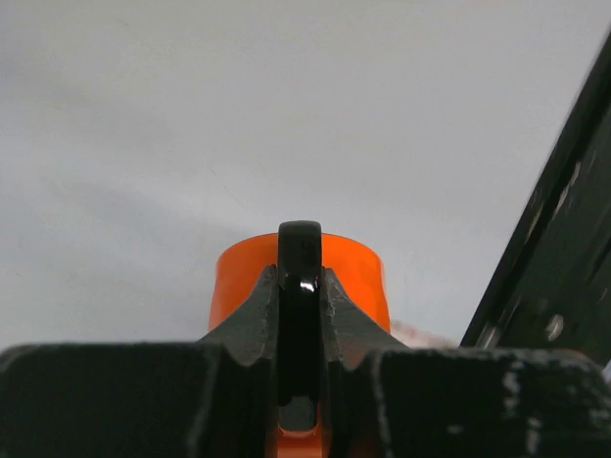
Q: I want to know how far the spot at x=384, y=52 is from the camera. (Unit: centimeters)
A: Around 34.4 centimeters.
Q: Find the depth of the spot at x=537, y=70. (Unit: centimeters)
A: Estimated at 33.0 centimeters.
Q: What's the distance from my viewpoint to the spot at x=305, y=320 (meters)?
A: Somewhere near 0.115 meters.
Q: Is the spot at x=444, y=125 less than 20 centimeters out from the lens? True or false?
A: false
